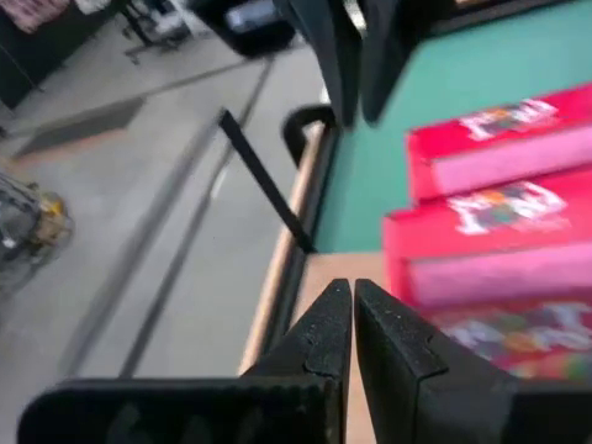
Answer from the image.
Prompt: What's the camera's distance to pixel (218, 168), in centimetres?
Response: Somewhere near 220.5 cm.

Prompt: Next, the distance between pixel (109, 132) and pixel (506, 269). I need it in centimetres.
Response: Best guess: 346.9 cm.

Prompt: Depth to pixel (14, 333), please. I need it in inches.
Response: It's roughly 78.0 in from the lens.

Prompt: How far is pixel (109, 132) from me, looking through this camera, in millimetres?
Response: I'd say 3152 mm.

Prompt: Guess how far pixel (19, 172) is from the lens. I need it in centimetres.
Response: Pixel (19, 172) sits about 333.0 cm away.

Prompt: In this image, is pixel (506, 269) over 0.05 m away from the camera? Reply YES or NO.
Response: YES.

